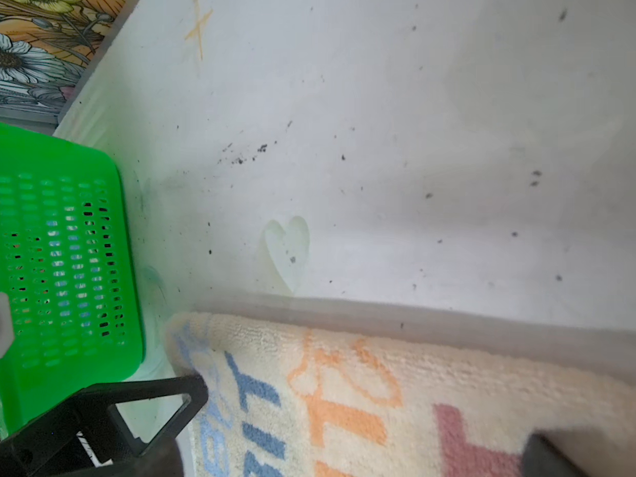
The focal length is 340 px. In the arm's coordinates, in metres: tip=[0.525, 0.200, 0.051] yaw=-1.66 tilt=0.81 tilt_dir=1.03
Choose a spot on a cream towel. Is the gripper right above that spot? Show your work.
Cream towel: pixel (359, 439)
Where the gripper would land: (411, 409)
Error right in the picture ≈ -0.023 m
Error up in the picture ≈ -0.020 m
Picture right, in the arm's axes = (cos(yaw), sin(yaw)) = (cos(-1.66), sin(-1.66)) = (-0.089, -0.996)
Picture up, in the arm's axes = (-sin(yaw), cos(yaw)) = (0.996, -0.089)
Move = error right * picture right + error up * picture up = -0.023 * (-0.089, -0.996) + (-0.020) * (0.996, -0.089) = (-0.018, 0.025) m
Goal = tip + move = (0.525, 0.200) + (-0.018, 0.025) = (0.507, 0.225) m
Length of the move = sqrt((-0.018)^2 + 0.025^2) = 0.031 m
Lined up (within 0.02 m)? 0.031 >= 0.02, so no
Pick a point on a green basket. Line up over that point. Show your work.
Green basket: pixel (44, 206)
Where the gripper would land: (411, 409)
Error right in the picture ≈ -0.290 m
Error up in the picture ≈ 0.063 m
Picture right, in the arm's axes = (cos(yaw), sin(yaw)) = (cos(-1.66), sin(-1.66)) = (-0.089, -0.996)
Picture up, in the arm's axes = (-sin(yaw), cos(yaw)) = (0.996, -0.089)
Move = error right * picture right + error up * picture up = -0.290 * (-0.089, -0.996) + 0.063 * (0.996, -0.089) = (0.089, 0.283) m
Goal = tip + move = (0.525, 0.200) + (0.089, 0.283) = (0.614, 0.483) m
Length of the move = sqrt(0.089^2 + 0.283^2) = 0.297 m
Already lined up (within 0.02 m)? 0.297 >= 0.02, so no
